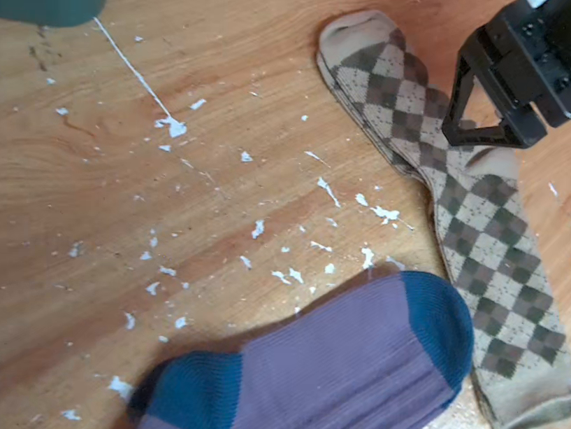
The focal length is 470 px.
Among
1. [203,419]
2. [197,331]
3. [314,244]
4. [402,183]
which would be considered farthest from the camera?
[402,183]

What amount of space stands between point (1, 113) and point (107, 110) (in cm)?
4.9

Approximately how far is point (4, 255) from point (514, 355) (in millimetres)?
301

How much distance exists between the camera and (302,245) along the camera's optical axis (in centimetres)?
30.2

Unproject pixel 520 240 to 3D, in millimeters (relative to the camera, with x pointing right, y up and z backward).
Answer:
(176, -18, -324)

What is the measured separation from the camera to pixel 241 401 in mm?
260

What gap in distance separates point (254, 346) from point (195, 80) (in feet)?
0.527

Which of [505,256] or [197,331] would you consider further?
[505,256]

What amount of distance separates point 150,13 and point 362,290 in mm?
215

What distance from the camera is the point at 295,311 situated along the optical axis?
0.289m

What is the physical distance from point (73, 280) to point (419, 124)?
238mm

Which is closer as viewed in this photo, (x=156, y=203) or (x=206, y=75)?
(x=156, y=203)

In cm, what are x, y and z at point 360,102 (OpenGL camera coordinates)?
(5.7, 7.7, -33.7)

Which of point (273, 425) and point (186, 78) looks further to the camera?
point (186, 78)

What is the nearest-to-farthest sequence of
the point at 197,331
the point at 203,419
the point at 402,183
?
the point at 203,419 < the point at 197,331 < the point at 402,183

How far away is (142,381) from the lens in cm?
26.4

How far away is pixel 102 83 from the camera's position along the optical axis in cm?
30.5

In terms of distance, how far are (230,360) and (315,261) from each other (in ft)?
0.247

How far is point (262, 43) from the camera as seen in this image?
339 mm

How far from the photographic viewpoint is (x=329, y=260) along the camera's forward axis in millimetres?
303

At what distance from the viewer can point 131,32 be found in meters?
0.319

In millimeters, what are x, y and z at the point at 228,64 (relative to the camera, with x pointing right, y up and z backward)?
(-35, 95, -328)

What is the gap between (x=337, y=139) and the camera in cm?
33.0
